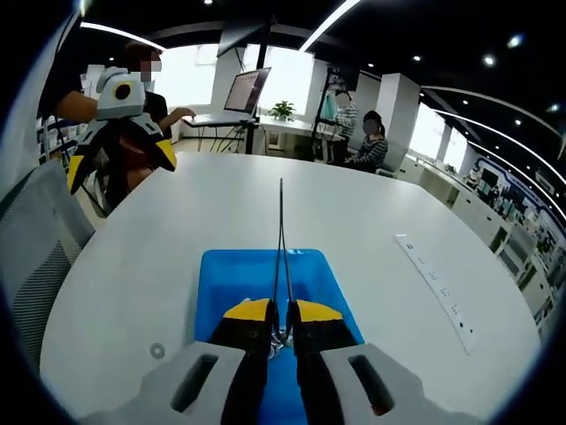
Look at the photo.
the depth at point column 295, row 61?
312.7cm

Give me the range from the camera to point column 404, row 131.
324.6cm

The container located at column 222, row 283 and the loose washer located at column 157, row 351: which of them is farther from the lens?
the container

